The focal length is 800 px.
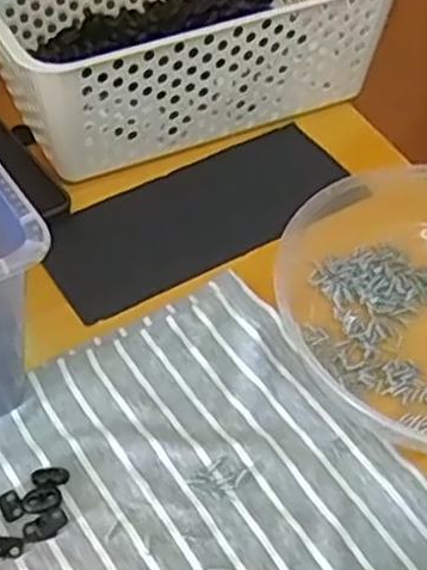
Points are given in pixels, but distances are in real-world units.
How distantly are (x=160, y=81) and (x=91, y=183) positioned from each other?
0.309 ft

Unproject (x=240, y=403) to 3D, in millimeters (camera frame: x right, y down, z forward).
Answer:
(17, 74, 497)

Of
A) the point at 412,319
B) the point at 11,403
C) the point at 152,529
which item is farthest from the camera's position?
the point at 412,319

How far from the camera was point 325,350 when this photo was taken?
1.714 ft

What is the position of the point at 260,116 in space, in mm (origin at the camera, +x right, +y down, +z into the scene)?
(37, -134, 664)

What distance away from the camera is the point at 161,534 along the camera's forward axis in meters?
0.44

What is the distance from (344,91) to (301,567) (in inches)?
16.06

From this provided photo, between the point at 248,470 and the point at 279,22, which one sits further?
the point at 279,22

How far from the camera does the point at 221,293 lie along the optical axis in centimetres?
55.2

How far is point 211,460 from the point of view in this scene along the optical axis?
468 mm

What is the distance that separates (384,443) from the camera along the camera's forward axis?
0.48m

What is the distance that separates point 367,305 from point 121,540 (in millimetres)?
231

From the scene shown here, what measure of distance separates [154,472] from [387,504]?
0.13 m

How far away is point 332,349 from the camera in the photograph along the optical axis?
1.716ft

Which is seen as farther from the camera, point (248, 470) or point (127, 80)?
point (127, 80)

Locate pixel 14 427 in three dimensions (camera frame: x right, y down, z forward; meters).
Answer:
(-0.120, 0.086, 0.475)

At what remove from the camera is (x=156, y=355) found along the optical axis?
0.52 meters

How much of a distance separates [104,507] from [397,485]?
16.9 cm

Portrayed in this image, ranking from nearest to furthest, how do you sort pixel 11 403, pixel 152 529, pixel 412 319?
pixel 152 529 < pixel 11 403 < pixel 412 319

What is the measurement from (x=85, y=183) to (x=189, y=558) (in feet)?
1.01

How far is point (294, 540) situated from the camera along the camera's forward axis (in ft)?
1.44

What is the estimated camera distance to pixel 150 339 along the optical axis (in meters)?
0.53

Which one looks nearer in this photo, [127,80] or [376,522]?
[376,522]
